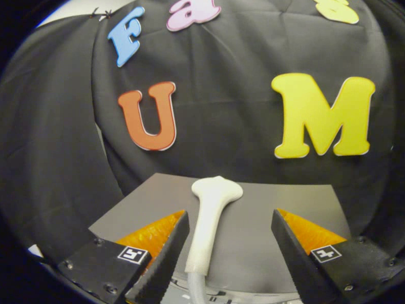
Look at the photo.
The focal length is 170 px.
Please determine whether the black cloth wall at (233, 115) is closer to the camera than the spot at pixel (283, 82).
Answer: No
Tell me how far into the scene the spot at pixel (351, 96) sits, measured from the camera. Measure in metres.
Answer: 0.318 m
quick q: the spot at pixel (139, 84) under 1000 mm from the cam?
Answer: Yes
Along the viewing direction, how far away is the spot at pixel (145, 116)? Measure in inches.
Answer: 24.2 in
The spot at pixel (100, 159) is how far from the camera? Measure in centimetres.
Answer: 68.5 cm
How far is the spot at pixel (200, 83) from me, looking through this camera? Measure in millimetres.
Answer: 494 mm
